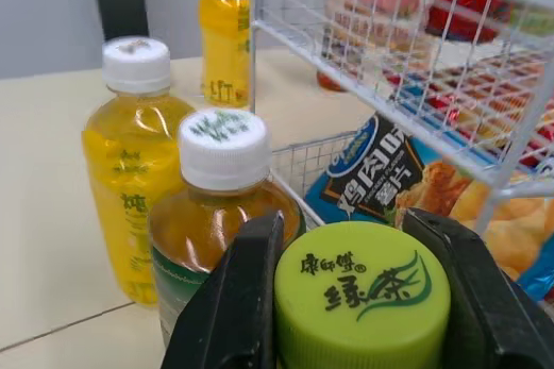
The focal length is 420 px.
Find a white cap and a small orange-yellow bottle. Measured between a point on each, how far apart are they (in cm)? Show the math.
White cap: at (134, 60), depth ≈ 18.6 cm
Small orange-yellow bottle: at (364, 292), depth ≈ 6.9 cm
Gap across the image ≈ 11.3 cm
Depth gap = 18.6 - 6.9 = 11.7 cm
Straight-line distance = √(gap across the image² + depth gap²) = √(11.3² + 11.7²) = 16.3 cm
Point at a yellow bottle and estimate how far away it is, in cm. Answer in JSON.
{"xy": [130, 134], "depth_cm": 20.1}
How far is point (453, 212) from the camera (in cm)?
21.8
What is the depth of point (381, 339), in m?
0.062
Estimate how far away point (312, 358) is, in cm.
6.5
